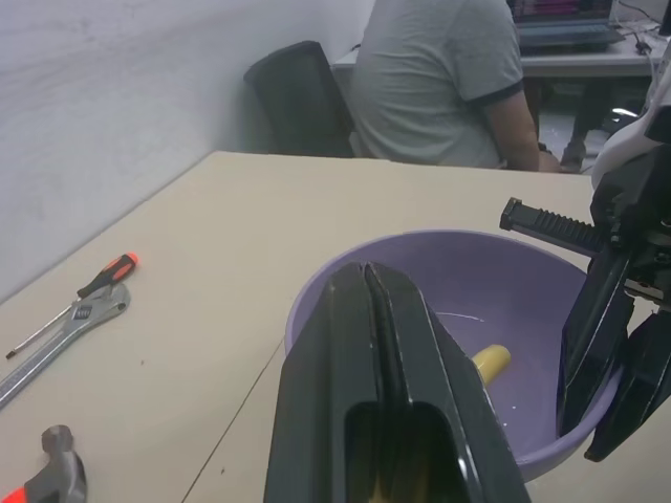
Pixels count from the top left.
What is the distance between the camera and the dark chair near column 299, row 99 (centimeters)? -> 92.1
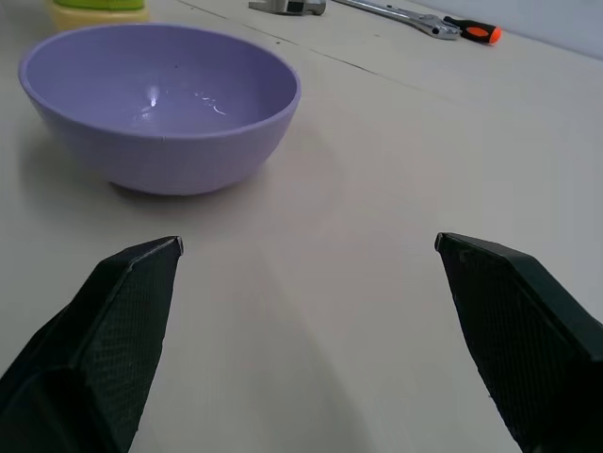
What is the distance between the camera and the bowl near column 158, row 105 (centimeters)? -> 23.2
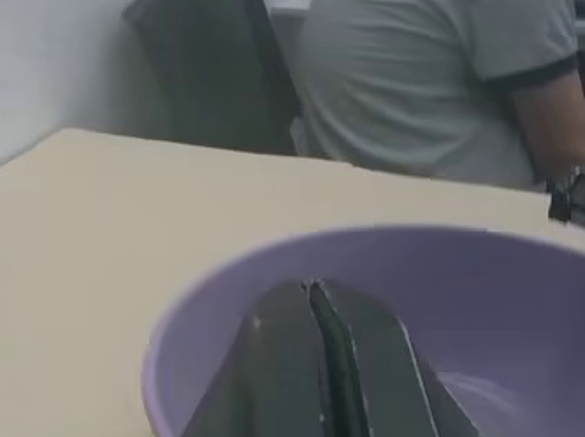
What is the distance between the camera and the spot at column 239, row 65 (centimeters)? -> 99.4
